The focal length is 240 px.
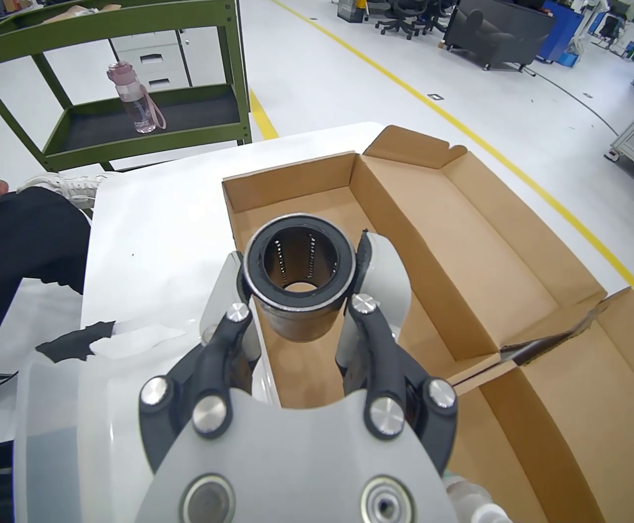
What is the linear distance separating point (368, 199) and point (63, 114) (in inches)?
46.75

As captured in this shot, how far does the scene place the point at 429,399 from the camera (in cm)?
6.4

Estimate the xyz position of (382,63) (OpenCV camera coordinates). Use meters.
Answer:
(0.722, -1.839, 2.245)

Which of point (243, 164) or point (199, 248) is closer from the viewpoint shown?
point (199, 248)

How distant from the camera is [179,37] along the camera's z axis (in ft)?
4.346

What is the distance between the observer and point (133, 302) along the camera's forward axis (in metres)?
0.301

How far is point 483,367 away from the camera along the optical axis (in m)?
0.203

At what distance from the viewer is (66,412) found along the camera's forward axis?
405 millimetres

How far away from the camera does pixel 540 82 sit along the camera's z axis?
87.61 inches

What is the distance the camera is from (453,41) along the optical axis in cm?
245.0

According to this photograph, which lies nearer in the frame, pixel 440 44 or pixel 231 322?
pixel 231 322

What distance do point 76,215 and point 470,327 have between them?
70.2cm

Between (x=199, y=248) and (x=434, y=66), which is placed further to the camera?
(x=434, y=66)

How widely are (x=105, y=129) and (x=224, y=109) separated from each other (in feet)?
1.428

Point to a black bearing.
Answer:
(300, 278)

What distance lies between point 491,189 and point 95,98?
2.558 meters

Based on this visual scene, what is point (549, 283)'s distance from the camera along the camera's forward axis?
32.0 centimetres

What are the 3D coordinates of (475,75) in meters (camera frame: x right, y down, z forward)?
(1.656, -1.733, 2.198)
